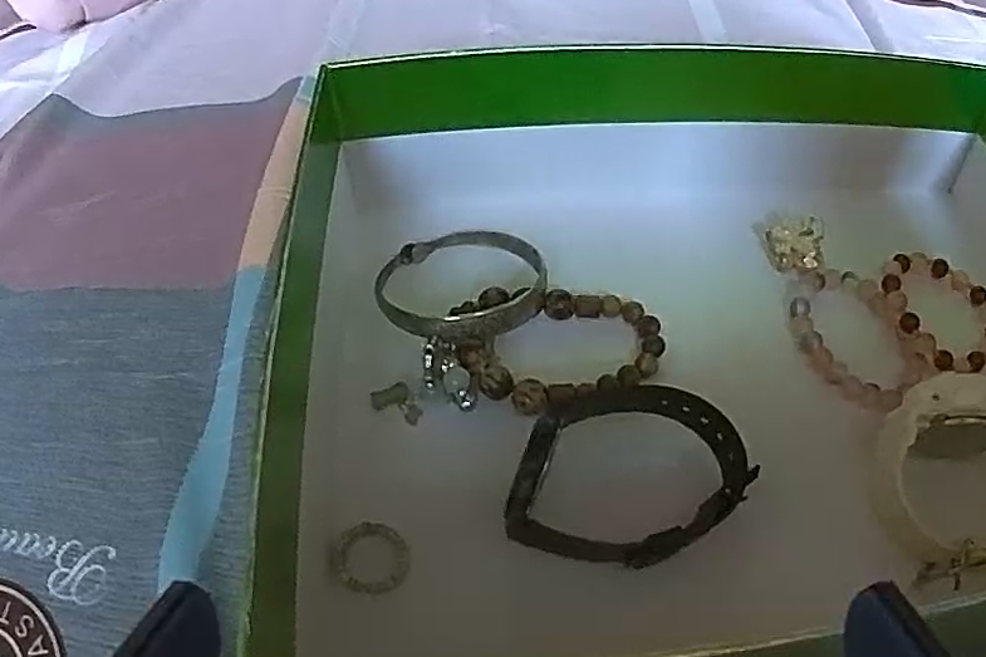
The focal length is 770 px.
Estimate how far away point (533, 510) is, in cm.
23.5
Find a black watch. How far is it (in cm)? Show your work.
Position in the image: (692, 412)
Opposite edges: (613, 562), (657, 384)
Size in the image = √((657 − 613)² + (562 − 384)²) = 183 px
Real size ≈ 5.6 cm
Distance = focal length × real size / size in the image = 770 × 5.6 / 183 = 23.6 cm
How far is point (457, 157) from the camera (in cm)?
28.8
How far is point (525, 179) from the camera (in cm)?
29.8
